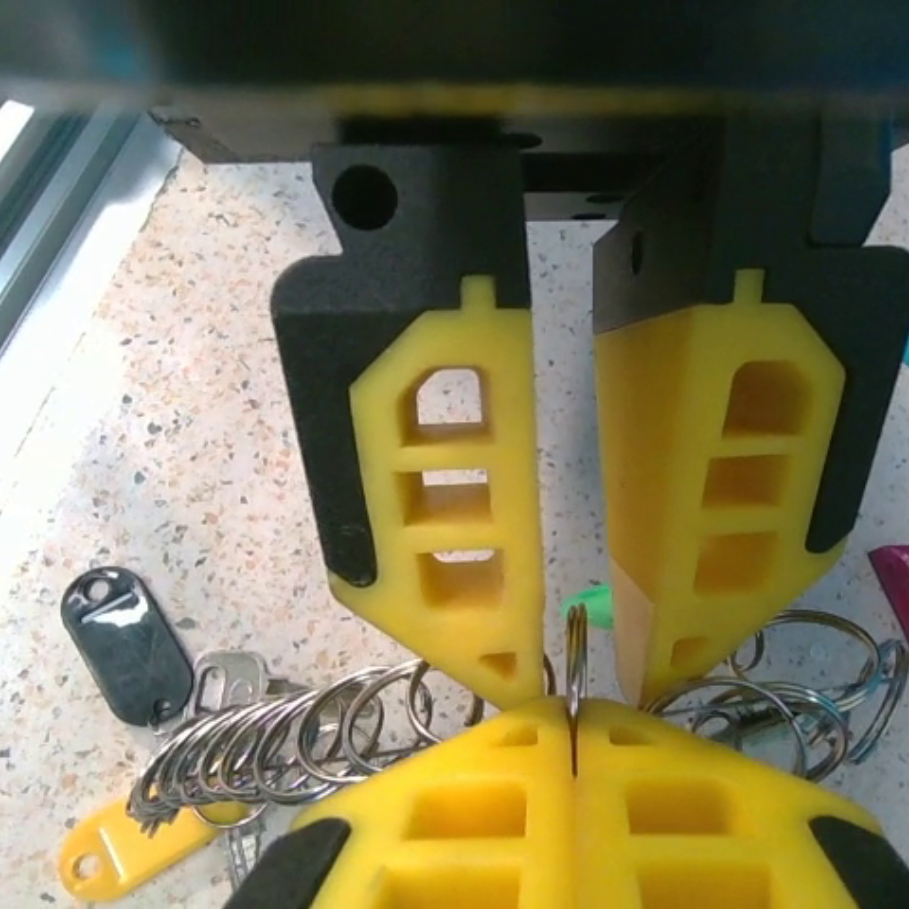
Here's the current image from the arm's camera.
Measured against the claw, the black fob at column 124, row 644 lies left.
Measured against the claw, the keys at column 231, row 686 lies left.
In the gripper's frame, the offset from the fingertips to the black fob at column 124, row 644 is 0.127 metres to the left, 0.067 metres down and 0.096 metres forward.
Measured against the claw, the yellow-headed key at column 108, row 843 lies left.
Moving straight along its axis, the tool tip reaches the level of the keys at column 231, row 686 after 0.096 metres.
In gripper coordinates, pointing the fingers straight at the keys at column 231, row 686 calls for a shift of 0.099 metres to the left and 0.082 metres down.
